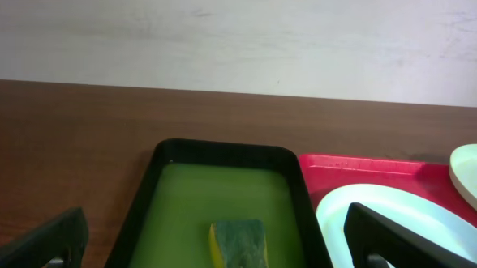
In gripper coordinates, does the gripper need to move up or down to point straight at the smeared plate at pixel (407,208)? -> Down
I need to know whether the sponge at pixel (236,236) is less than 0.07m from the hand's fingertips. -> Nope
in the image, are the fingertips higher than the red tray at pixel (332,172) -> Nope
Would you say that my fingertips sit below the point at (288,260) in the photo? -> Nope
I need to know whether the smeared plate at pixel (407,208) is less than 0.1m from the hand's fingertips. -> Nope
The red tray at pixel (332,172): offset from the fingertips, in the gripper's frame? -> 0.166m to the right, 0.156m down and 0.245m forward
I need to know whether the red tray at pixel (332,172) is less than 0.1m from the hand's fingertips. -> Nope
